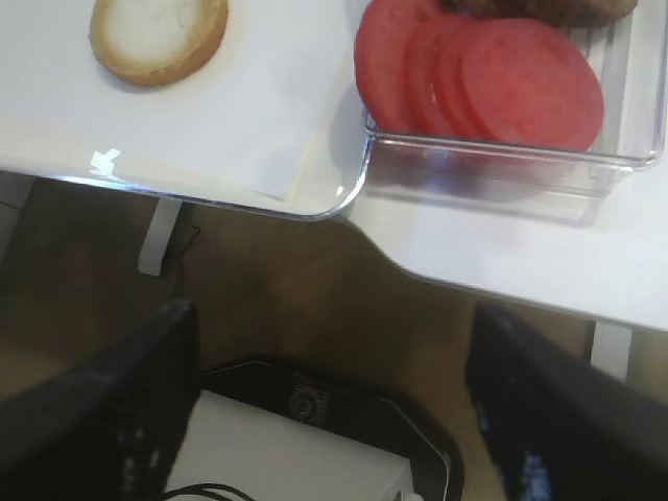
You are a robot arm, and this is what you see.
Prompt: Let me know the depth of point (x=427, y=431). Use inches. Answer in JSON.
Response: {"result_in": 40.1}

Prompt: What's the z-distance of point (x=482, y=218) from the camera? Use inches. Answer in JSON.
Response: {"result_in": 10.9}

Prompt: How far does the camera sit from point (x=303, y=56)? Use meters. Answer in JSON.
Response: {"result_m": 0.329}

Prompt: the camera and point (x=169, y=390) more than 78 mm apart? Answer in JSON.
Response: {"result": true}

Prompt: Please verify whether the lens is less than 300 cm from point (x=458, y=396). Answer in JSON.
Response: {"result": true}

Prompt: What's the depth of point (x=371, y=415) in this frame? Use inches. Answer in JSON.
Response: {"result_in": 40.2}

